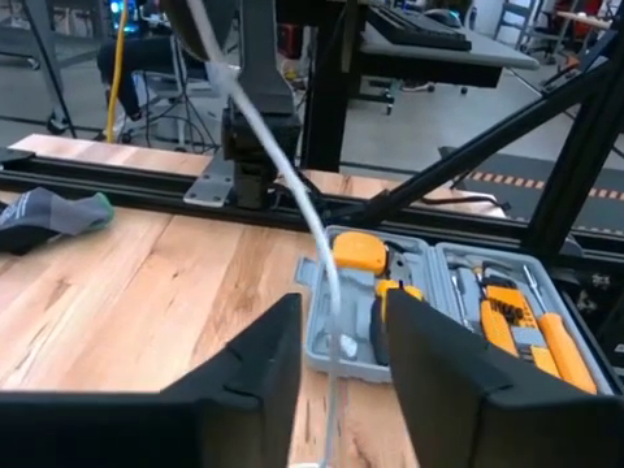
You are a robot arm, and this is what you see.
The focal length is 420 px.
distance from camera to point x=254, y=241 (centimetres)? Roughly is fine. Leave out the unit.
50

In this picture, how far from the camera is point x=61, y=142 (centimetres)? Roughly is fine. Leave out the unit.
66

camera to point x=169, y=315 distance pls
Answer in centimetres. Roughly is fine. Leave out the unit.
39

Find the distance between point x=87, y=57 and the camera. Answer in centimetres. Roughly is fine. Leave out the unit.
256

